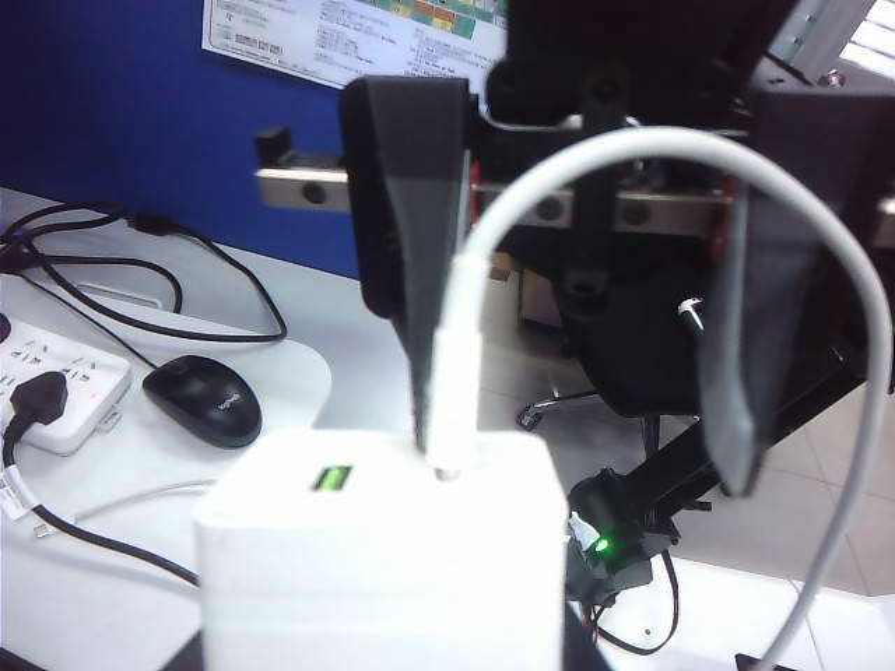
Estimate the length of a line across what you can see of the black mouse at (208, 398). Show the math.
Actual size: about 6.0 cm
Endpoints: (184, 427), (232, 371)
Size in pixels = sqrt((232 - 184)^2 + (427 - 371)^2) = 74 px
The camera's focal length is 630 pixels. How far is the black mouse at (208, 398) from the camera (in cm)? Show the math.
Distance = focal length * actual size / size in pixels = 630 * 6.0 / 74 = 51.1 cm
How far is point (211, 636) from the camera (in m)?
0.075
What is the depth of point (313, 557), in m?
0.074
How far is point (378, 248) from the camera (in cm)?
15.8
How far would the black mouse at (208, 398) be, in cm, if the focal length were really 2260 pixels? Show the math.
Distance = focal length * actual size / size in pixels = 2260 * 6.0 / 74 = 183.2 cm
